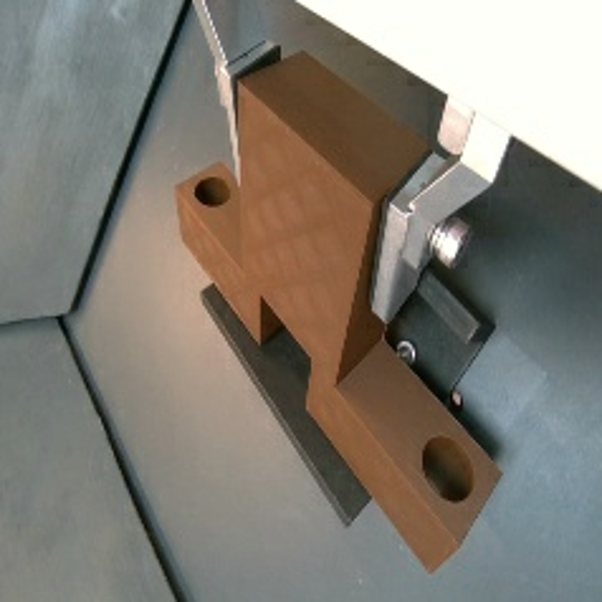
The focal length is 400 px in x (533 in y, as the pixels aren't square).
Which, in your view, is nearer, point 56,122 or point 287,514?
point 287,514

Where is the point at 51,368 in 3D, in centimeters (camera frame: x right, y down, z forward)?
(-21.7, 4.4, 34.0)

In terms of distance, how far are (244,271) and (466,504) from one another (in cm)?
11.5

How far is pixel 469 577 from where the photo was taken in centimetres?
17.7

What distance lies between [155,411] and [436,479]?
0.210 metres

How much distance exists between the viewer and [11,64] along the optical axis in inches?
11.30

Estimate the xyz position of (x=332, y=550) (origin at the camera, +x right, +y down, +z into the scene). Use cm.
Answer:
(1.7, 10.2, 21.3)

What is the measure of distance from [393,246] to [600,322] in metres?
0.104

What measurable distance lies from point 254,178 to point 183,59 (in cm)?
19.3

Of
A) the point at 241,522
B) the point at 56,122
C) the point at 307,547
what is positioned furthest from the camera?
the point at 56,122

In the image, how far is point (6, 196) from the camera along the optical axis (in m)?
0.314

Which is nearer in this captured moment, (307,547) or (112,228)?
(307,547)

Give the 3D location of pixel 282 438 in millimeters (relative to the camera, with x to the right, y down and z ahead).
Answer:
(-11, 61, 233)

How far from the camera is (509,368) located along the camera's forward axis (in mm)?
172

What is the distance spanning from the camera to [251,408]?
246mm

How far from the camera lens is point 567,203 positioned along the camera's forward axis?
6.42 inches

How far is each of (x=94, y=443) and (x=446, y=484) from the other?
272 mm

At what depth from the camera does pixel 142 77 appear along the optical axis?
0.975 ft

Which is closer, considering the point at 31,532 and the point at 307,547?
the point at 307,547

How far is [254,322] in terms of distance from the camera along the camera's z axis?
0.195m

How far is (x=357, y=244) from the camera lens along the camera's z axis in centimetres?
11.5

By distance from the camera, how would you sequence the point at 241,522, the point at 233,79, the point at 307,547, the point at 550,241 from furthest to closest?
the point at 241,522 → the point at 307,547 → the point at 550,241 → the point at 233,79

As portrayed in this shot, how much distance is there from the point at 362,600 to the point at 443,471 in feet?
0.263
